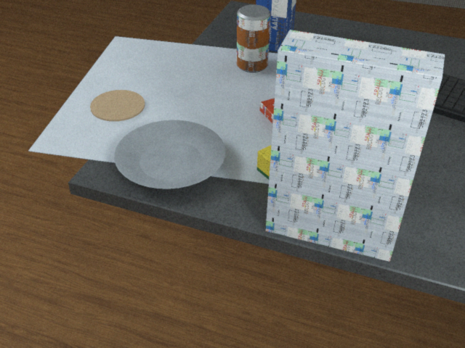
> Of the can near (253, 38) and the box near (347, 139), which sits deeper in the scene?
the can
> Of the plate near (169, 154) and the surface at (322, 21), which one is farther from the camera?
the surface at (322, 21)
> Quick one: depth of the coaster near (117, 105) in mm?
1086 millimetres
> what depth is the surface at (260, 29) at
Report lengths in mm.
1126 millimetres
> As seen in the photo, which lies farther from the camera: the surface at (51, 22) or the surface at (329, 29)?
the surface at (51, 22)
